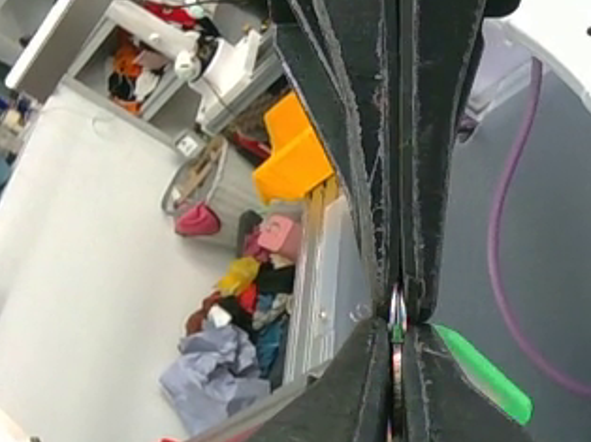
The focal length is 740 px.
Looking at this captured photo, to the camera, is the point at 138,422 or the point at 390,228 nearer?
the point at 390,228

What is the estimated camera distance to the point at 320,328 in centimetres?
84.0

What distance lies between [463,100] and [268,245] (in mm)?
2533

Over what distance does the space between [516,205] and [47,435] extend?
6.411ft

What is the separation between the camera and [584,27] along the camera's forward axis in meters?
0.414

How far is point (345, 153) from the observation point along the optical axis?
0.523ft

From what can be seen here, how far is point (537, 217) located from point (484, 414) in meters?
0.584

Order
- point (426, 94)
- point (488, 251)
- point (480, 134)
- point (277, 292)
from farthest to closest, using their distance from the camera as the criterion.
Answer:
1. point (277, 292)
2. point (480, 134)
3. point (488, 251)
4. point (426, 94)

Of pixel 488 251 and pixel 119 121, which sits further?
pixel 119 121

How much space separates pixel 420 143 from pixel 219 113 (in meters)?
1.342

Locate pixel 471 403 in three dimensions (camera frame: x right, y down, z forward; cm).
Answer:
(2.3, 2.4, 9.5)

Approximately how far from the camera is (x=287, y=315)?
2.541 m

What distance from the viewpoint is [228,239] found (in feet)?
9.635

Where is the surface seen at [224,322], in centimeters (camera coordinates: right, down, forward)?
(-22.9, 34.0, 252.9)

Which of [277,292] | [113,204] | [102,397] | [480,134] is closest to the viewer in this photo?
[480,134]

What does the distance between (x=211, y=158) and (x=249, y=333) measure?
2.358 feet

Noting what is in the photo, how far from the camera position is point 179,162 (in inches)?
120.44

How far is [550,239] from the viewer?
2.014 ft

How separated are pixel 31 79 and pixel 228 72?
58.6cm

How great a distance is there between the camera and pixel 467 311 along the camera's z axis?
2.157ft

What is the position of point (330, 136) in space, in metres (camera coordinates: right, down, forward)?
(0.008, -0.018, 0.164)

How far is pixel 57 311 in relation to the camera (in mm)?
2466

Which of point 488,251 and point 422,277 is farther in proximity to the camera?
point 488,251
